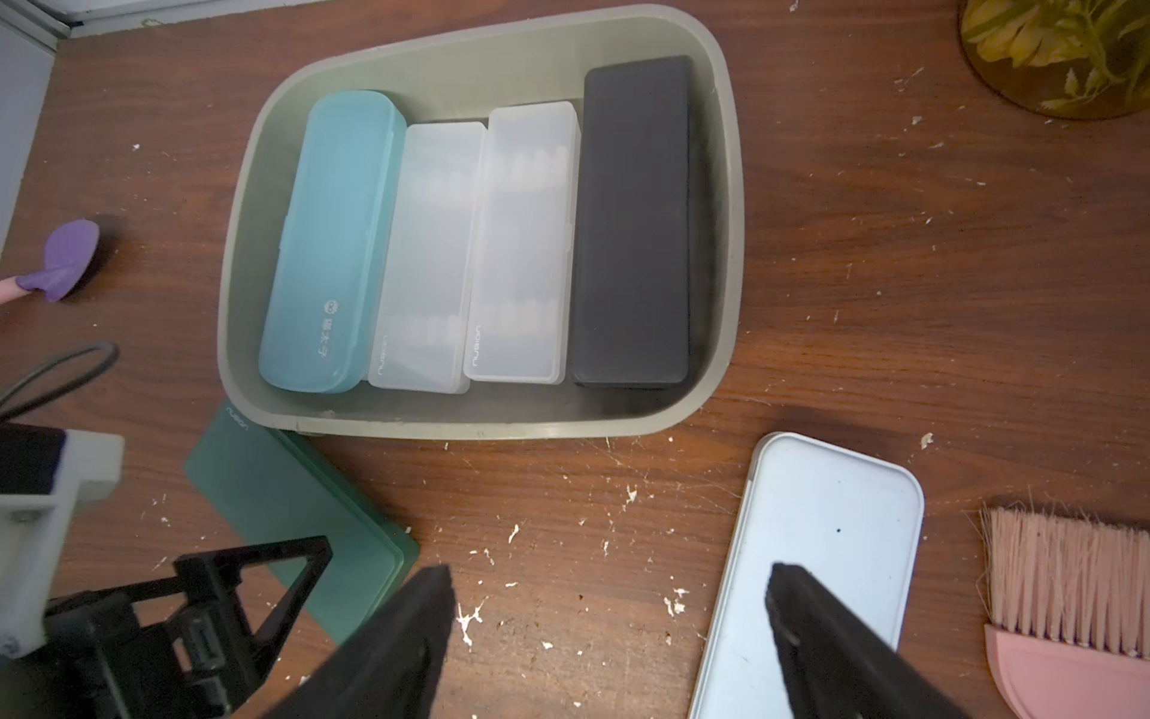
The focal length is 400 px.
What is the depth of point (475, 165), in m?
0.312
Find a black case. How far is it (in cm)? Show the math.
Location: (629, 280)
Edge pixels: (628, 386), (629, 63)
Apparent size = √((629 - 628)² + (386 - 63)²) = 323 px
Actual size ≈ 19.9 cm
Depth = focal length × actual size / apparent size = 400 × 19.9 / 323 = 24.6 cm
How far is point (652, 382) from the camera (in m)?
0.234
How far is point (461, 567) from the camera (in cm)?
29.0
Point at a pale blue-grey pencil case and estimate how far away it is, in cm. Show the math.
Location: (337, 226)
Edge pixels: (309, 392), (356, 90)
Apparent size = √((356 - 309)² + (392 - 90)²) = 306 px
Actual size ≈ 21.8 cm
Depth = focal length × actual size / apparent size = 400 × 21.8 / 306 = 28.5 cm
